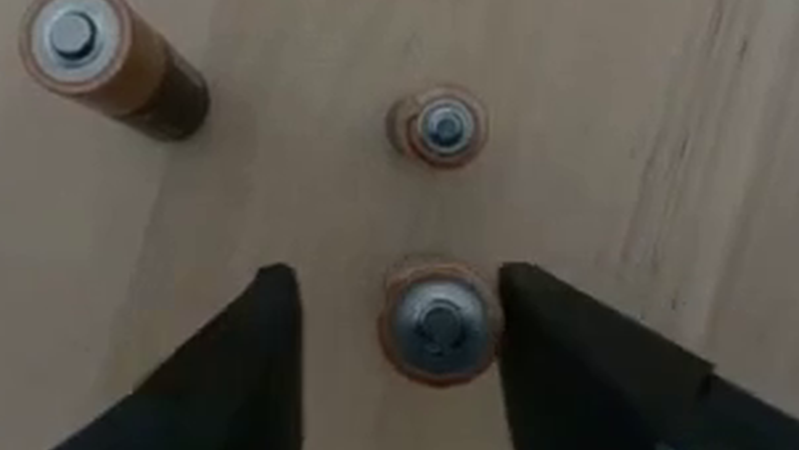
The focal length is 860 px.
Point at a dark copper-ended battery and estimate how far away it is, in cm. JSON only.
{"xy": [93, 48], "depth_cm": 9.9}
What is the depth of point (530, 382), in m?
0.091
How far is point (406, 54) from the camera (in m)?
0.146
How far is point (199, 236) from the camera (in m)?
0.145
